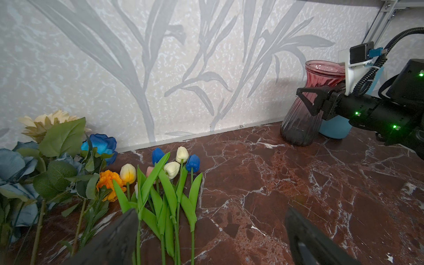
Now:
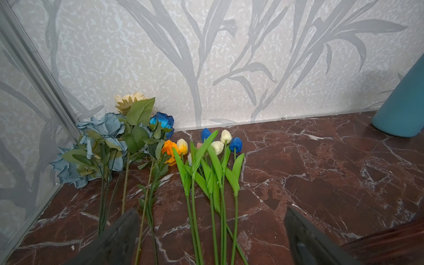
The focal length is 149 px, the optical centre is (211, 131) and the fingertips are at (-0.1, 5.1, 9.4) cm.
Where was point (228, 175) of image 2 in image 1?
[183, 204]
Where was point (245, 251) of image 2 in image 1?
out of view
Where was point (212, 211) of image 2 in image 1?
[163, 257]
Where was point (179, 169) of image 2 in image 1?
[122, 207]
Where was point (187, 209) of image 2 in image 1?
[131, 261]
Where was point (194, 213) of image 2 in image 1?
[140, 264]
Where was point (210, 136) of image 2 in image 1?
[161, 159]
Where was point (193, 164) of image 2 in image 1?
[139, 199]
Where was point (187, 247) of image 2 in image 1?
out of view
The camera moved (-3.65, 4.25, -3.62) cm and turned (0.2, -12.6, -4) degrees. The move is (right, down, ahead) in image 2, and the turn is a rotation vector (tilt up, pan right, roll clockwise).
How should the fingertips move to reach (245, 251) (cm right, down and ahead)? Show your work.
Match in image 1: out of view, so can't triangulate
Depth ≈ 24.0 cm
Right of the camera ≈ 5.5 cm
Down from the camera ≈ 18.0 cm
Offset = (right, down, depth) - fingertips = (5.5, 18.0, 24.0) - (-0.1, 5.1, 9.4) = (5.6, 12.9, 14.6) cm
Between the fingers? no
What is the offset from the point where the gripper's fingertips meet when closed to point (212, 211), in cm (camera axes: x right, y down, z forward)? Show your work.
Match in image 1: (163, 257)
Lens distortion: small
Without the rotation = (163, 257) rotated by (-0.2, 12.6, 4) degrees = (189, 249)
Disparity in y = 249 - 211 = 38 px
Pixels from centre = 249 - 131 = 118 px
Depth = (focal length · move down - pixels from centre · move ahead) / disparity = (149 · 4.25 - 118 · (-3.62)) / 38 = (633.25 - (-427.16)) / 38 = 1060.41 / 38 = 27.9 cm
Right of the camera ≈ 0.2 cm
Down from the camera ≈ 14.0 cm
Offset = (right, down, depth) - fingertips = (0.2, 14.0, 27.9) - (-0.1, 5.1, 9.4) = (0.3, 8.9, 18.5) cm
Between the fingers? no
